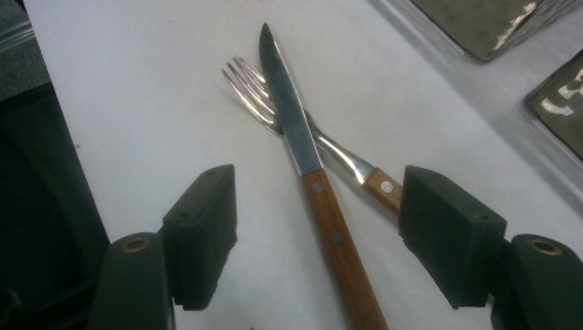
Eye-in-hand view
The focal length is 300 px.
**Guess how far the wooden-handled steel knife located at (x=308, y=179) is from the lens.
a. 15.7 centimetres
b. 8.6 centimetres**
a.

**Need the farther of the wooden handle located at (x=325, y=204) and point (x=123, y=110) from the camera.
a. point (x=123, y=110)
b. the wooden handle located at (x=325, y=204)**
a.

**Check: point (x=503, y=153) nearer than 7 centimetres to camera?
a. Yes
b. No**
b.

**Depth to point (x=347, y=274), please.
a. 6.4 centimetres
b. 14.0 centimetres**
b.

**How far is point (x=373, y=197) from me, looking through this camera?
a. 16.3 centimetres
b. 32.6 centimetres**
a.

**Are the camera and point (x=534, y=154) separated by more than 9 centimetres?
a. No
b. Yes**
b.

